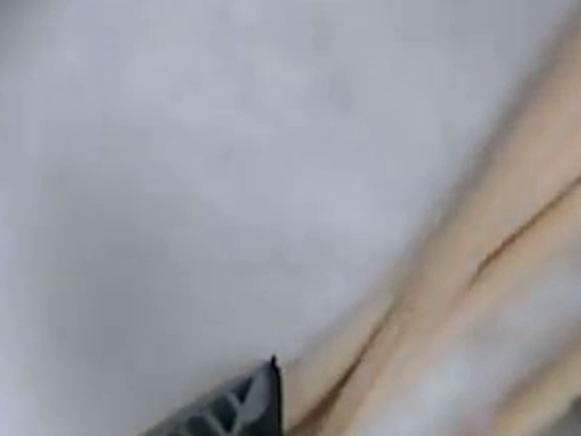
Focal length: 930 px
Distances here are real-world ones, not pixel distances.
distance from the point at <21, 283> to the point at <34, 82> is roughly one inch
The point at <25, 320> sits five inches from the camera.
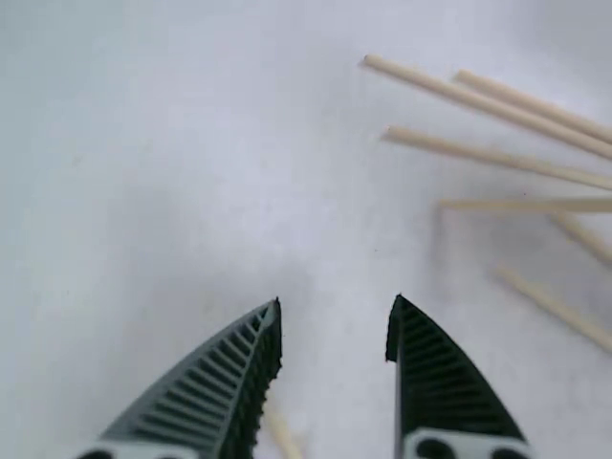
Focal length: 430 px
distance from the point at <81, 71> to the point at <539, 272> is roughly twelve inches
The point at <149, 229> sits nine inches from the camera.
